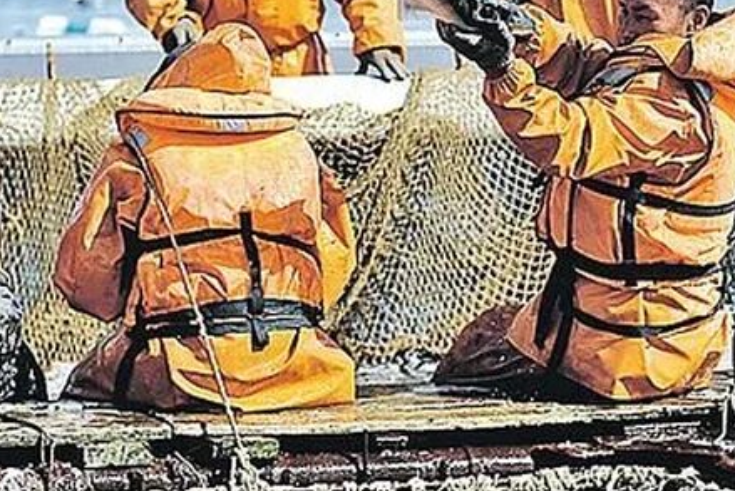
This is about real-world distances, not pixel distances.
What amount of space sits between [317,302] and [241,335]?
273 millimetres

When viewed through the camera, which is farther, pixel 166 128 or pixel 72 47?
pixel 72 47

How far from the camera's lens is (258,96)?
731 cm

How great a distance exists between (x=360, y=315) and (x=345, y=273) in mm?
2784

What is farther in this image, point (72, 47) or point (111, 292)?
point (72, 47)

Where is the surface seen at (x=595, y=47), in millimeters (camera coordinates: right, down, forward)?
(717, -622, 7696)

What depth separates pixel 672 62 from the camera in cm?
717

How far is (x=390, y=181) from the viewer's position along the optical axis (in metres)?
10.3

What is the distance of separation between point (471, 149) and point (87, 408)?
10.9 ft

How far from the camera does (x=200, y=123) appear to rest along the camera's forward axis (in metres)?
7.13

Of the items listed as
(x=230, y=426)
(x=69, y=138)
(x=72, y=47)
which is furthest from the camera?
(x=72, y=47)

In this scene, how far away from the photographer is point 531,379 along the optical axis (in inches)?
307

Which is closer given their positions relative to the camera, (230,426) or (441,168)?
(230,426)

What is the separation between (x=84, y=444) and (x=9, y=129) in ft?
11.6

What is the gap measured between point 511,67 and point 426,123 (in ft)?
11.9

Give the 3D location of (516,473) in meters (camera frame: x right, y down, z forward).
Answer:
(0.43, 0.66, 7.11)

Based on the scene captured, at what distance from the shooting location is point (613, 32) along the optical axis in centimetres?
914

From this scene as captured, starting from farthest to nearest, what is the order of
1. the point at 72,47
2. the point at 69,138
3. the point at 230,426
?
the point at 72,47, the point at 69,138, the point at 230,426

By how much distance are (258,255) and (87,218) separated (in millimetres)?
531

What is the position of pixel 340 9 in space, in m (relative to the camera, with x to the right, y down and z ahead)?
(-0.11, -1.01, 10.41)

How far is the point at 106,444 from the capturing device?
273 inches

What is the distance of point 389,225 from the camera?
10244 millimetres

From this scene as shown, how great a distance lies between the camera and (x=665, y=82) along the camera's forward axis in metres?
7.18
